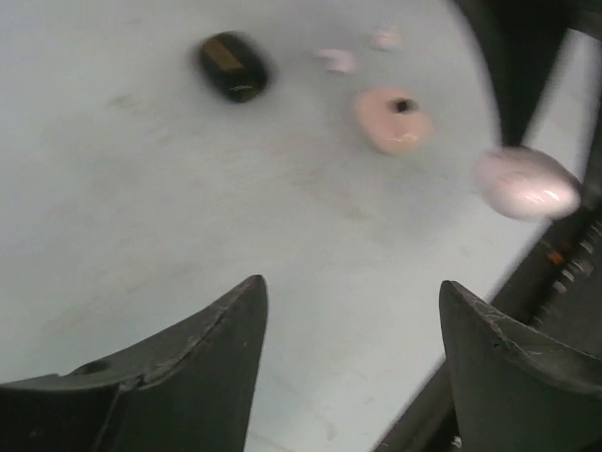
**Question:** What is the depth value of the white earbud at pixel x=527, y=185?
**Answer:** 209 mm

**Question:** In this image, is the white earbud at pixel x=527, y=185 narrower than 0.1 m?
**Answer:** yes

